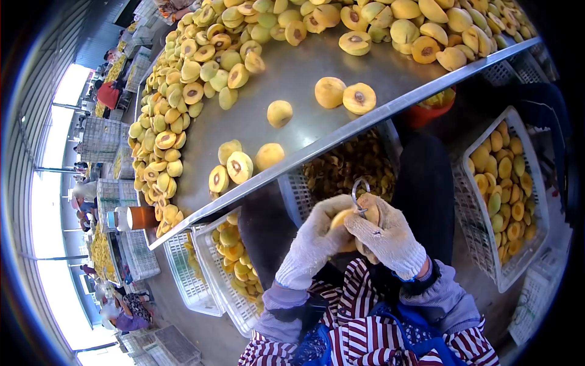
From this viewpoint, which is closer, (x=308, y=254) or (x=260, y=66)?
(x=308, y=254)

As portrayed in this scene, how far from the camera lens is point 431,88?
0.762 ft

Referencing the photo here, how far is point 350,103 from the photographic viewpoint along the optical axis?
30.5cm

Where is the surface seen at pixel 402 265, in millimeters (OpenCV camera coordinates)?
(138, 107, 187)

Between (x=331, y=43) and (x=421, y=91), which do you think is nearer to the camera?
(x=421, y=91)

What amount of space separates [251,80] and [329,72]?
0.22m

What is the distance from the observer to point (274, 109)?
38.6 cm

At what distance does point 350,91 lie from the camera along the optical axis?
30.5 centimetres

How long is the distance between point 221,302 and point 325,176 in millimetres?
709

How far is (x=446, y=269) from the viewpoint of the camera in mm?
194

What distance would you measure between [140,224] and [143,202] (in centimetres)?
11.4

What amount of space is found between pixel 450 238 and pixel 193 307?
1.14m

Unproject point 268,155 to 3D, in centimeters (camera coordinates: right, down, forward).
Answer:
(-4.8, -5.2, 38.9)

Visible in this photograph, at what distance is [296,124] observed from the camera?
39.4cm

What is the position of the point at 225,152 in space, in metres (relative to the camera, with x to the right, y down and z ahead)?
(-0.158, -0.066, 0.422)

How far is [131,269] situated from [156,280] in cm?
32.8

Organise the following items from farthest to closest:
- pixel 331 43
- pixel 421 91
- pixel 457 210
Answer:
pixel 457 210 → pixel 331 43 → pixel 421 91

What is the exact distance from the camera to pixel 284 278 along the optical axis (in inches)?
10.17

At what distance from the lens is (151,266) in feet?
4.38

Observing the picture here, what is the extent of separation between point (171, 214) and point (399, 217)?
646 mm

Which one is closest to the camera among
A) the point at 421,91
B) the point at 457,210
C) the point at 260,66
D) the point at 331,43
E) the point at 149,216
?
the point at 421,91

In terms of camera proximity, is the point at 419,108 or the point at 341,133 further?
the point at 419,108

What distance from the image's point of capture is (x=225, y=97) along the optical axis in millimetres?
461
